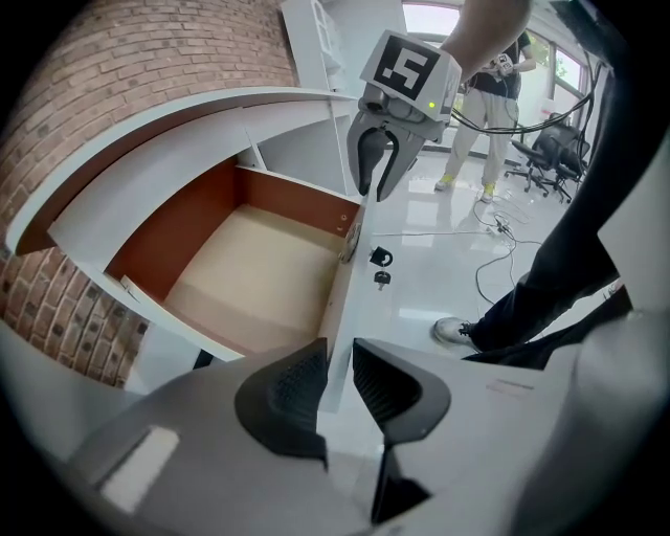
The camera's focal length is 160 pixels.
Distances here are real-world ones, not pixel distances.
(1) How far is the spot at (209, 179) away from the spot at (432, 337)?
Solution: About 31.4 inches apart.
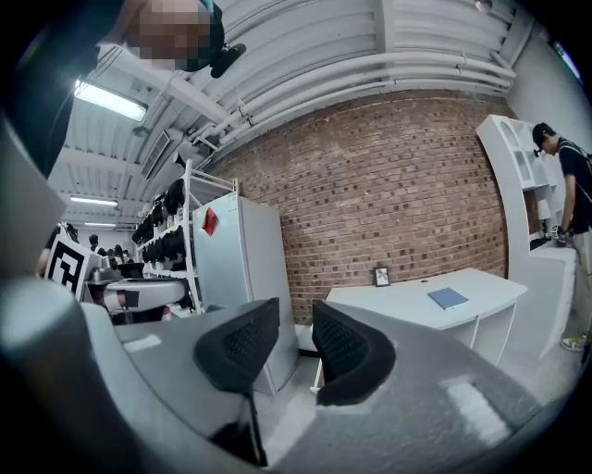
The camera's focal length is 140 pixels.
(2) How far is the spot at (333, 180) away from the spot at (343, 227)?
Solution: About 15.8 inches apart.
